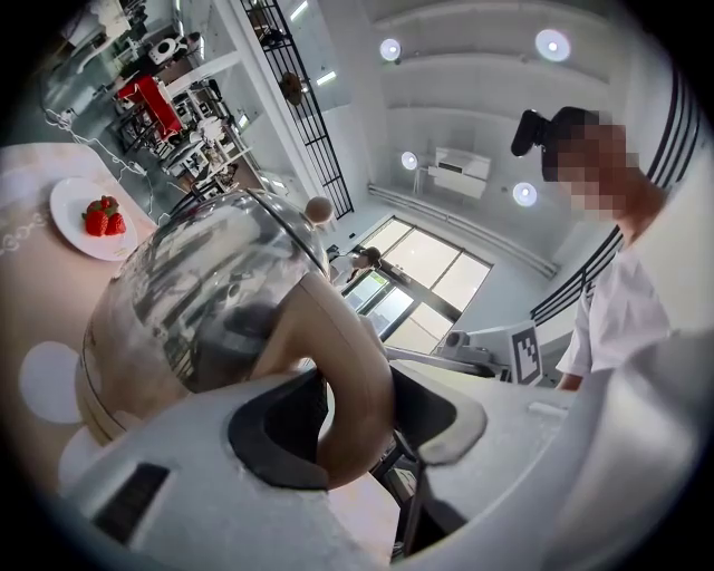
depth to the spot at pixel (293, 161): 338cm.
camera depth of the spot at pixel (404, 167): 487cm.
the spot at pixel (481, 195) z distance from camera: 330cm.
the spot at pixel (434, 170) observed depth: 373cm.
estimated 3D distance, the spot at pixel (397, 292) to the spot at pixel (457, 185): 320cm.
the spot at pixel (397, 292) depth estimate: 412cm.
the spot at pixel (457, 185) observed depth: 360cm.
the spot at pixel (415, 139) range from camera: 394cm.
